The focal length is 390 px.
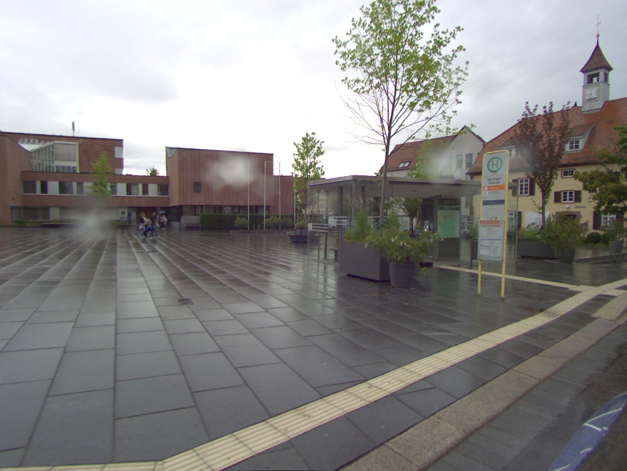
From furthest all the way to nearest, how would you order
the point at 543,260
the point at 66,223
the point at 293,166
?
the point at 66,223
the point at 293,166
the point at 543,260

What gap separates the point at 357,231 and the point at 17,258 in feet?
33.9

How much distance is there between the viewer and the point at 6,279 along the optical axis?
25.3 ft

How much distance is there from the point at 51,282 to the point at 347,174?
8.30 metres

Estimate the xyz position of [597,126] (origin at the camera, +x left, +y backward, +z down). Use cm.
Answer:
(-2472, -3588, -911)

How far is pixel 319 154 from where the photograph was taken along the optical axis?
25104mm

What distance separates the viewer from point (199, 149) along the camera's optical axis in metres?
46.7

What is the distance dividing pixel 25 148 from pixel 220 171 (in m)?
28.3

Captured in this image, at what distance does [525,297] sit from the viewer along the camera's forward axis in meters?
8.29

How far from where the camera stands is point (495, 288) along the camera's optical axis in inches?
356

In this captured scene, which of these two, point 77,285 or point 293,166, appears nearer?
point 77,285

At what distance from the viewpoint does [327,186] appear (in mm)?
13842

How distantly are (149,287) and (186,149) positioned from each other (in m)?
41.6

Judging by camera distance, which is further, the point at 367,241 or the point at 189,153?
the point at 189,153

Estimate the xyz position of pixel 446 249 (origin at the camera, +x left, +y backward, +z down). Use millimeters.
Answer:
(-5056, -15347, 526)

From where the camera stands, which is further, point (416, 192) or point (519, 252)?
point (519, 252)

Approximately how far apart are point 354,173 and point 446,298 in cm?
517

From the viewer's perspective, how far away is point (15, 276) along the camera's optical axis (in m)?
8.15

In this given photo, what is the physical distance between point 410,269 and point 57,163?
63573 mm

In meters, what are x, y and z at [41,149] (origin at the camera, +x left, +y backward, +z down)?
(42.56, -57.68, -12.86)

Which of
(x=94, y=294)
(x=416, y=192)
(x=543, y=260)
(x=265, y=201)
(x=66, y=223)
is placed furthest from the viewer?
(x=265, y=201)

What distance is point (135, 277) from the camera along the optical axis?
8848mm

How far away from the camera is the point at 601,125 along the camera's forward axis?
3578cm
